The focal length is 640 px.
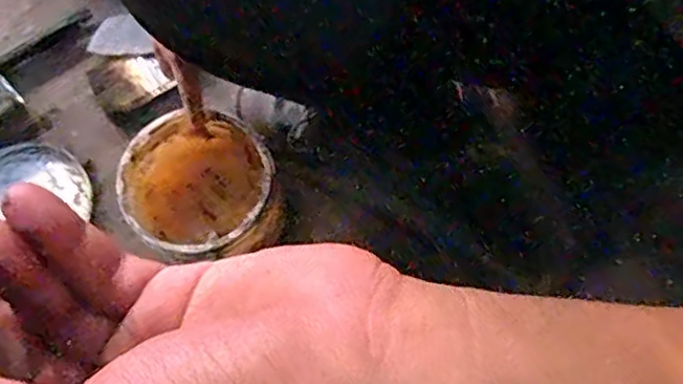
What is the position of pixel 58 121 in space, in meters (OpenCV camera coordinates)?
(-0.369, -0.092, 0.829)

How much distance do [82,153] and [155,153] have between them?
133mm

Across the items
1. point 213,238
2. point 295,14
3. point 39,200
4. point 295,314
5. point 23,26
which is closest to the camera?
point 295,314

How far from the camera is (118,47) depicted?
0.80m

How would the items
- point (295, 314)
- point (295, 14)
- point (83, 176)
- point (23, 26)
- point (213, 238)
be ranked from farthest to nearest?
point (23, 26), point (83, 176), point (213, 238), point (295, 14), point (295, 314)

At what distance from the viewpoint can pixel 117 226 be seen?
0.77 m

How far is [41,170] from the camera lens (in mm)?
763

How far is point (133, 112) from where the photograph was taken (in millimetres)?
769

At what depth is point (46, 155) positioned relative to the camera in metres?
0.77

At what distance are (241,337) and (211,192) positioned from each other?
613 millimetres

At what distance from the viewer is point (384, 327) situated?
0.15 m

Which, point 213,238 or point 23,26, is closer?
point 213,238

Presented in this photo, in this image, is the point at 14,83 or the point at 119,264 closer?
the point at 119,264

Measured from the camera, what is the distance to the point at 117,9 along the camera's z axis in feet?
2.70

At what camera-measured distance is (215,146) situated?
0.71 meters

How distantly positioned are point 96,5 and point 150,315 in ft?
2.42

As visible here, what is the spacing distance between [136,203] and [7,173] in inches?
7.79

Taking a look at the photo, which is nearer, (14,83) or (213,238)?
(213,238)

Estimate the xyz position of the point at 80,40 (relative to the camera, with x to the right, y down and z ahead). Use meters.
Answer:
(-0.331, -0.192, 0.807)

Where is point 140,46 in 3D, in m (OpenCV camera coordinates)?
(-0.251, -0.182, 0.798)

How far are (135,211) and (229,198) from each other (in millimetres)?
107

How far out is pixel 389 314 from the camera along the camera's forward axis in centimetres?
15.1
